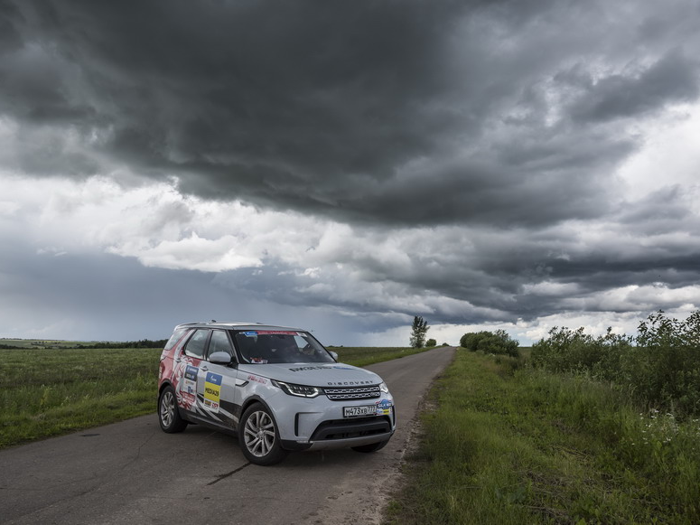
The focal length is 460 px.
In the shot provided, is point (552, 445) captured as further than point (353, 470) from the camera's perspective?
Yes

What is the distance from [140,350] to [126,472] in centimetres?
7854

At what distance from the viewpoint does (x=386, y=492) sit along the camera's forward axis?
5.29m

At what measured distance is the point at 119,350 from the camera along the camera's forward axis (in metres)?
77.3

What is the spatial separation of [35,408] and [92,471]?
6.18 m

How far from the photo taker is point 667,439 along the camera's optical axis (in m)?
6.59

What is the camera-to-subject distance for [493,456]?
243 inches

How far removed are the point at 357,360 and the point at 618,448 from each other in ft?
87.4

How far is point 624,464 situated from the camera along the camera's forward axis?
6.48 m

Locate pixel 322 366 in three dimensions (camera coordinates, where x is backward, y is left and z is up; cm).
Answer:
(-698, 42, -157)

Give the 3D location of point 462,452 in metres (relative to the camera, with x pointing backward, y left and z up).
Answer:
(-6.56, -1.59, -2.69)

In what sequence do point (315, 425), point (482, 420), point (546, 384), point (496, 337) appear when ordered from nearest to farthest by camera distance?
point (315, 425)
point (482, 420)
point (546, 384)
point (496, 337)

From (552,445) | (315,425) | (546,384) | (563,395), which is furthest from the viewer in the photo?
(546,384)

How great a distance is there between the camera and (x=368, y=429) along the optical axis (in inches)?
245

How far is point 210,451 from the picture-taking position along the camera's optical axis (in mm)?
6919

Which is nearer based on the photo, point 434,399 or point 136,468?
point 136,468

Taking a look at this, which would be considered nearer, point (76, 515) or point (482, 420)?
point (76, 515)

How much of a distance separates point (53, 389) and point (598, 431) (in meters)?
15.0

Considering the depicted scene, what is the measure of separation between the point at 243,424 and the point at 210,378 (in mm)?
1261

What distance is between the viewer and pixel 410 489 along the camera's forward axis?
540 cm

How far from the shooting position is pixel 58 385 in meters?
18.4

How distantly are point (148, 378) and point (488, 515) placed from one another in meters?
16.8

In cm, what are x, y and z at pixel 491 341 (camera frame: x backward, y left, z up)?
(-5326, -1623, -907)
